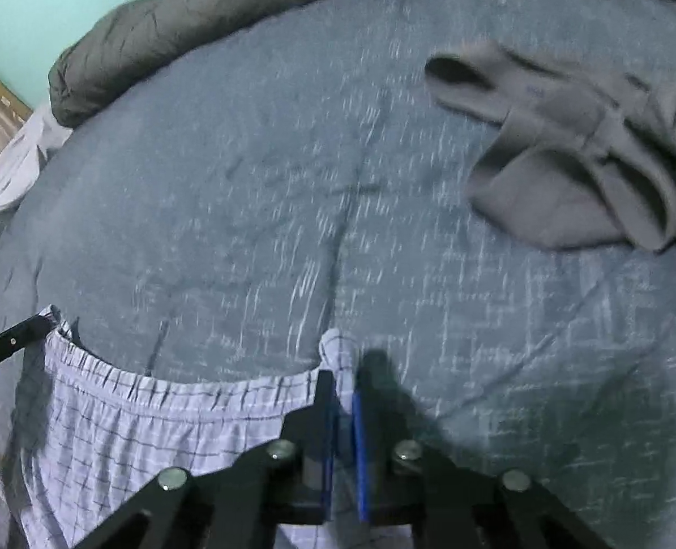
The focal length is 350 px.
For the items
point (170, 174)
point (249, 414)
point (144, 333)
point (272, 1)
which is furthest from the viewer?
point (272, 1)

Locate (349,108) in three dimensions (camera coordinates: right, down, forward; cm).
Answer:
(0.9, -13.5, 26.3)

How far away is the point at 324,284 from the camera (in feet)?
0.59

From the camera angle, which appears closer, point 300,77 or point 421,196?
point 421,196

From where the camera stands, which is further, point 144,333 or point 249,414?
point 144,333

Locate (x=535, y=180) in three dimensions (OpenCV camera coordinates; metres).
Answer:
(0.094, -0.046, 0.145)

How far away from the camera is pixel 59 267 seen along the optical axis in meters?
0.34

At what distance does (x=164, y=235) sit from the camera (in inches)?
10.30

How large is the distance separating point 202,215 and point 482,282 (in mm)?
205

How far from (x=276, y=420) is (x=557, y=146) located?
18.3 centimetres

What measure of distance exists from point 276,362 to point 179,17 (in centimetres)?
76.4

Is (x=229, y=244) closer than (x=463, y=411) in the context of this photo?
No

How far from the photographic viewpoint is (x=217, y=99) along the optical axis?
387mm

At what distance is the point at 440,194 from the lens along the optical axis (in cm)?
18.3

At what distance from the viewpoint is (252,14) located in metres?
0.52

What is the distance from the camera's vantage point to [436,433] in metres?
0.12

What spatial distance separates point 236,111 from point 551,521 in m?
0.40

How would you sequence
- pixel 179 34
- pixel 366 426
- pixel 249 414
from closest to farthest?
pixel 366 426, pixel 249 414, pixel 179 34

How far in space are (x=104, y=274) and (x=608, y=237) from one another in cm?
37.4

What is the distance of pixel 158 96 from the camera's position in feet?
1.71

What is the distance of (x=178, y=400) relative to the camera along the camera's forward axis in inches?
6.53

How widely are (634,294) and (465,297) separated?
8.2cm

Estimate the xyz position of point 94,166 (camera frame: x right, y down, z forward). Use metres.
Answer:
(-0.428, -0.197, 0.488)
